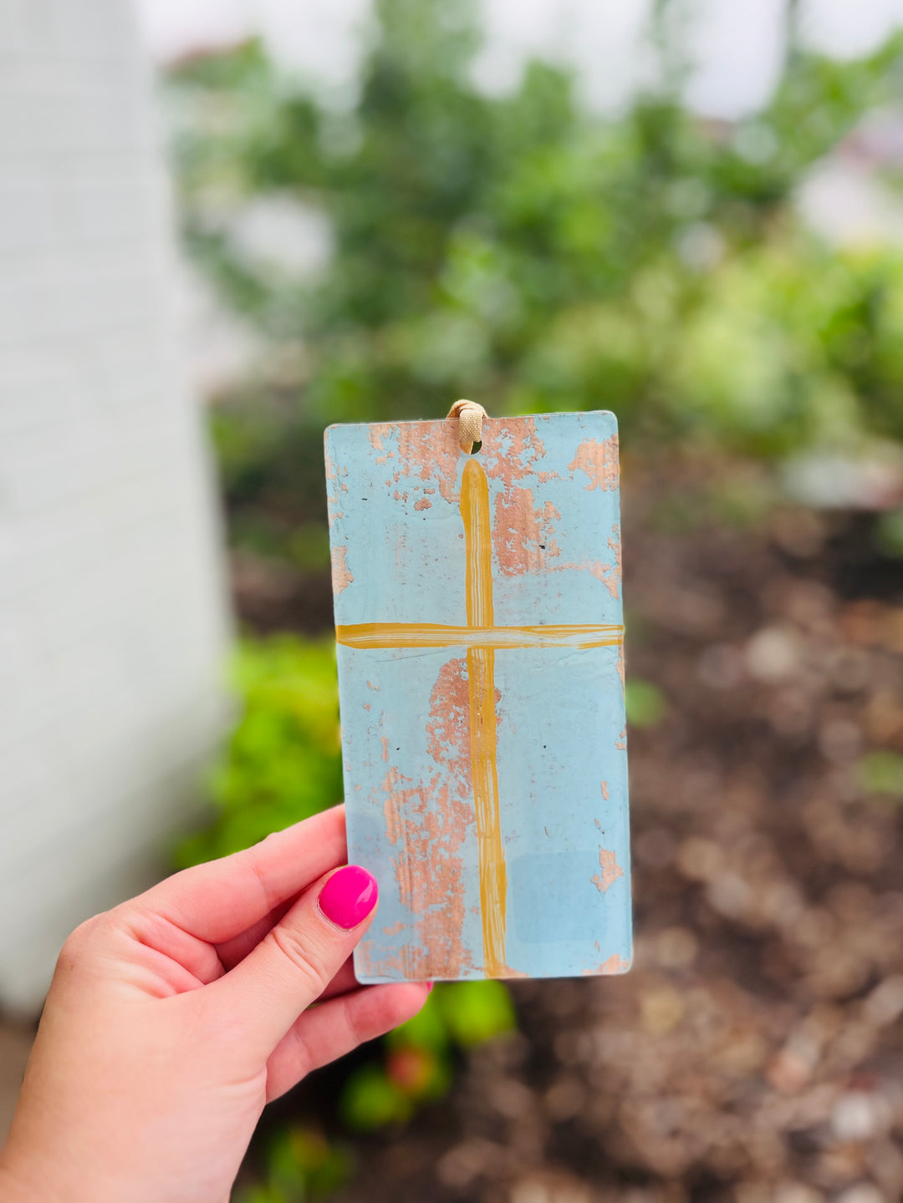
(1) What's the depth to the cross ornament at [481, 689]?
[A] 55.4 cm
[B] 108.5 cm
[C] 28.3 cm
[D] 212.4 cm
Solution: [C]
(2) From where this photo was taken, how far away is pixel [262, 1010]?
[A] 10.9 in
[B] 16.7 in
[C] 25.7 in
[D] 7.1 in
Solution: [A]
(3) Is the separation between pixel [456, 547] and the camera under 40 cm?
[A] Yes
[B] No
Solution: [A]
